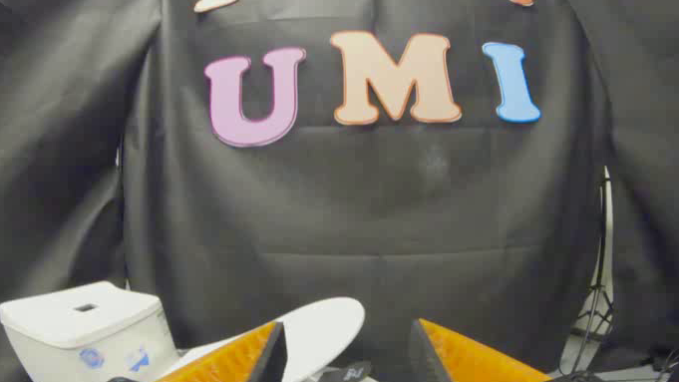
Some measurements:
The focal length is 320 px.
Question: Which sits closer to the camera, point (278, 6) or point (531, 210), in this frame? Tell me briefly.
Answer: Should be point (531, 210).

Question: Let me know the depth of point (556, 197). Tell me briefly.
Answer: Looks like 720 mm.

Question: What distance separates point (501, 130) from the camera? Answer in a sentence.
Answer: The depth is 754 mm.

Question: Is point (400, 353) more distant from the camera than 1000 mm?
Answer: No.

